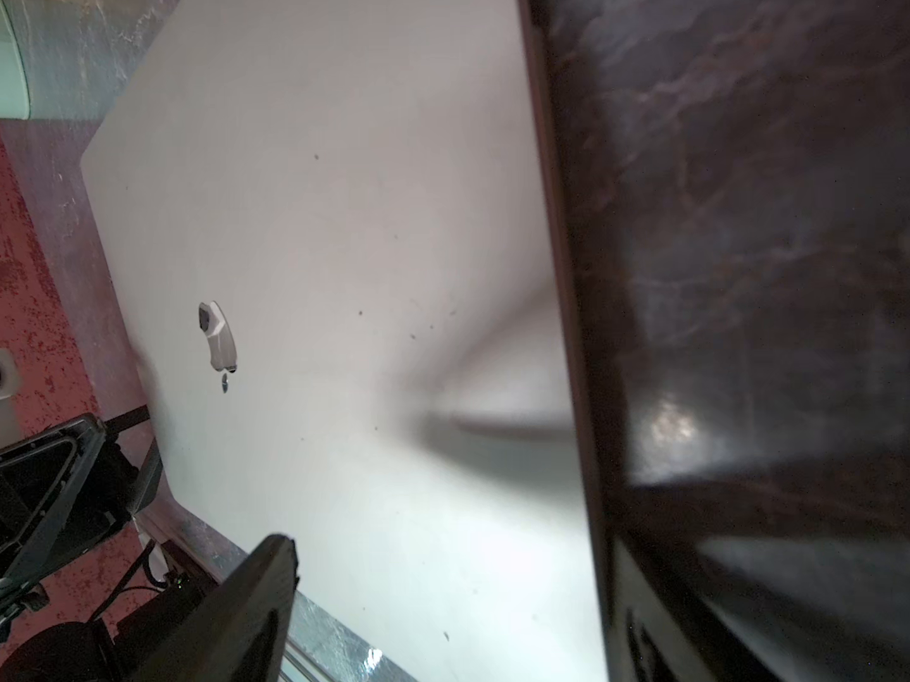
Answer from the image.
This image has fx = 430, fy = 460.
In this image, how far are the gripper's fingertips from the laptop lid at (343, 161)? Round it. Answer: 9 cm
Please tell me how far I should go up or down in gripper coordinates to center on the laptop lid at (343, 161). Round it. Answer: up 7 cm
